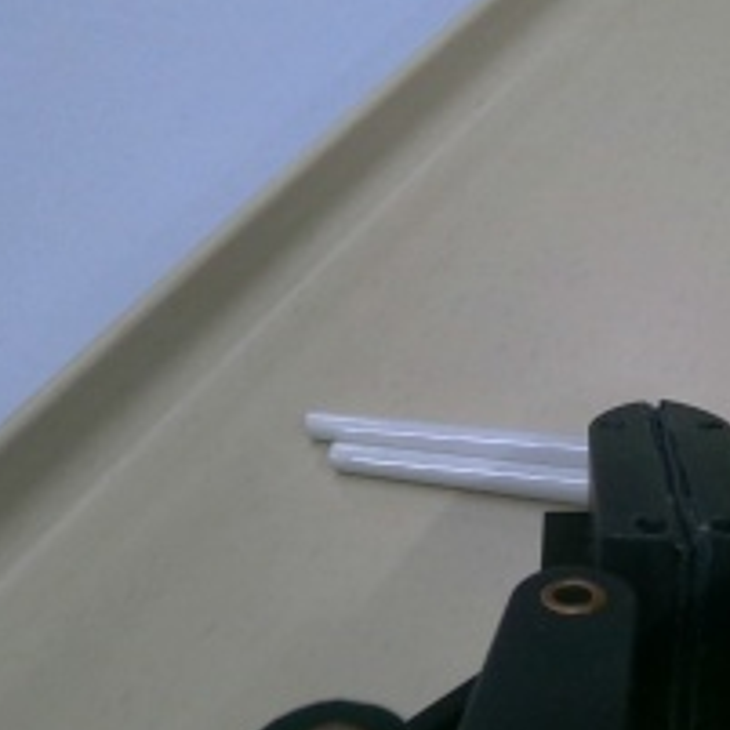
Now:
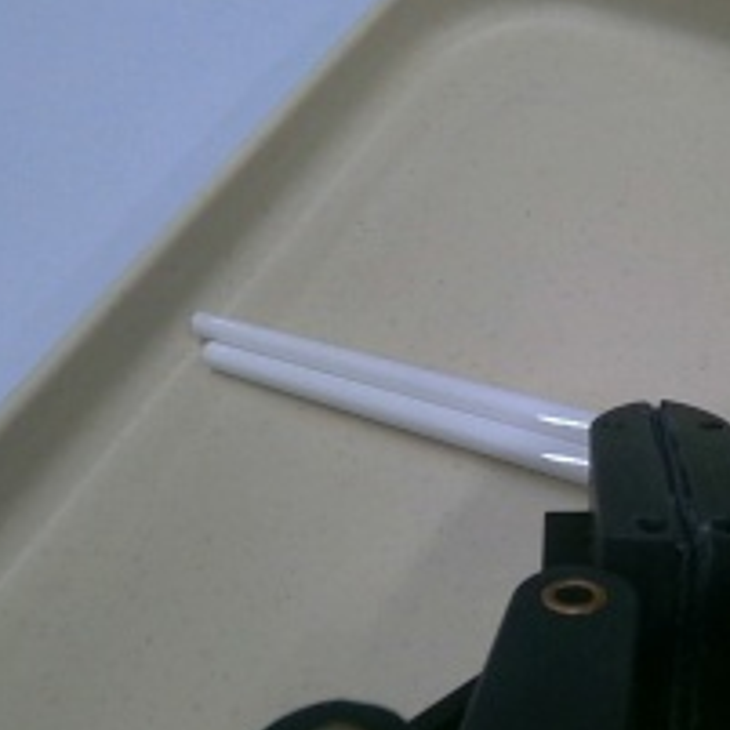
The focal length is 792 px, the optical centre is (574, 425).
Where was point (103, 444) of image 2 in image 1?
[419, 144]
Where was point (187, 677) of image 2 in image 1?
[488, 314]
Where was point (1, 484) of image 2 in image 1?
[347, 152]
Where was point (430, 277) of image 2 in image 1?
[695, 57]
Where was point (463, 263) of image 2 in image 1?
[723, 49]
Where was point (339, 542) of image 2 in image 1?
[616, 235]
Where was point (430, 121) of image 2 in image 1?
out of view
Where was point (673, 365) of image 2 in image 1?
out of view
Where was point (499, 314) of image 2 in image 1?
out of view
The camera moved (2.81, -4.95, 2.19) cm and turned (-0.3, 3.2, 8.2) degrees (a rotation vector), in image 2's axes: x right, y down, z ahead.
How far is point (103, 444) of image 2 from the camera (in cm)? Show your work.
In image 1: (419, 144)
Lens distortion: small
With the camera's turn undone = (419, 144) rotated by (0.3, -3.2, -8.2) degrees = (333, 164)
Disparity in y = 164 - 444 = -280 px
Pixels from centre = 164 - 425 = -261 px
Depth = (focal length × move down - pixels from centre × move ahead) / disparity = (792 × (-4.95) - (-261) × 2.19) / (-280) = (-3920.4 - (-571.59)) / (-280) = -3348.81 / (-280) = 12.0 cm
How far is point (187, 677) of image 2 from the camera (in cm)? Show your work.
In image 1: (488, 314)
Lens distortion: small
With the camera's turn undone = (488, 314) rotated by (0.3, -3.2, -8.2) degrees = (428, 326)
Disparity in y = 326 - 677 = -351 px
Pixels from centre = 326 - 425 = -99 px
Depth = (focal length × move down - pixels from centre × move ahead) / disparity = (792 × (-4.95) - (-99) × 2.19) / (-351) = (-3920.4 - (-216.81)) / (-351) = -3703.59 / (-351) = 10.6 cm
